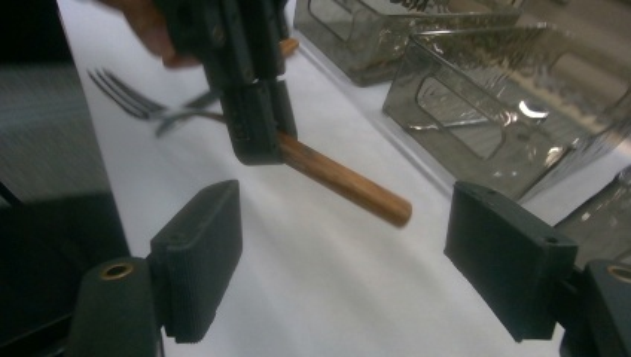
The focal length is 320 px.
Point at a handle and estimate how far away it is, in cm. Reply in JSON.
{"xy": [346, 183], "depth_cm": 16.3}
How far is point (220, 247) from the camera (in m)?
0.08
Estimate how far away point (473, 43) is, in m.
0.34
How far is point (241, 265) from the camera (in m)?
0.19
